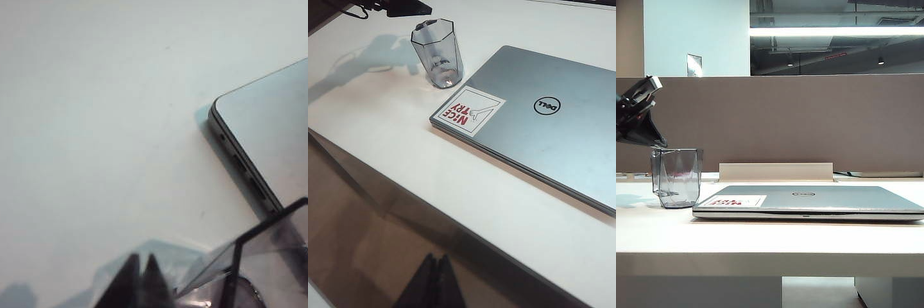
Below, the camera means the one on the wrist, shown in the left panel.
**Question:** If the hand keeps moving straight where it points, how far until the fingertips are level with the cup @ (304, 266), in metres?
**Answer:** 0.086 m

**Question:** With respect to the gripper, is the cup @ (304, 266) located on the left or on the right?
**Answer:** Right

